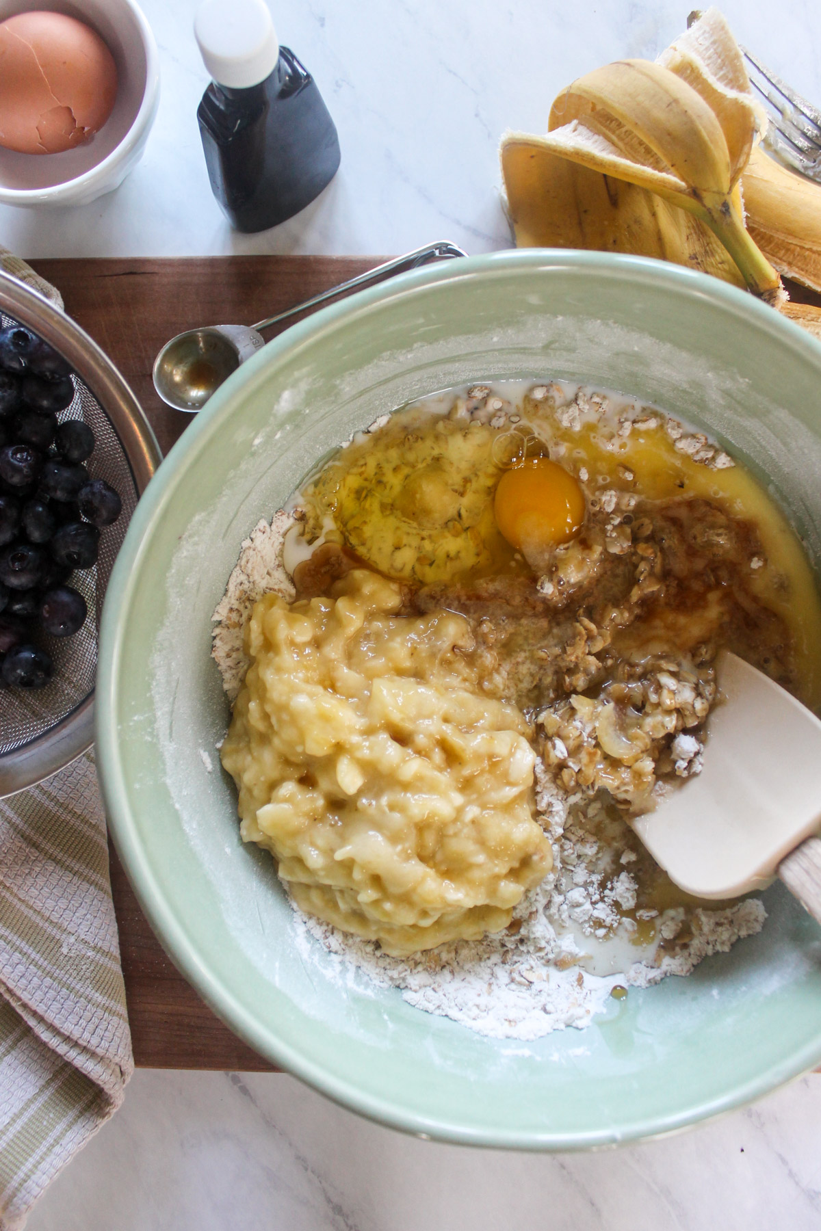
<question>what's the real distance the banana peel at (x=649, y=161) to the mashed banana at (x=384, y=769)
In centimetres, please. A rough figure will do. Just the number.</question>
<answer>23</answer>
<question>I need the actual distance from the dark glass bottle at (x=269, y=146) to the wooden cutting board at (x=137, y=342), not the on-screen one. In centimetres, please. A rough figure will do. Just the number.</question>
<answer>9</answer>
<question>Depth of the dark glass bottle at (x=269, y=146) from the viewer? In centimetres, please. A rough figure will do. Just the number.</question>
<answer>43</answer>
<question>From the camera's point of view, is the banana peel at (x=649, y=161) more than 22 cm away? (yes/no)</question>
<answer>Yes</answer>
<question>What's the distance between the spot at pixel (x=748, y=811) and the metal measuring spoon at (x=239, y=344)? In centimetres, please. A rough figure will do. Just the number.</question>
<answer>26</answer>
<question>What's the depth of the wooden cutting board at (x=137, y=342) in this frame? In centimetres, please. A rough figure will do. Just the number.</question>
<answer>46</answer>
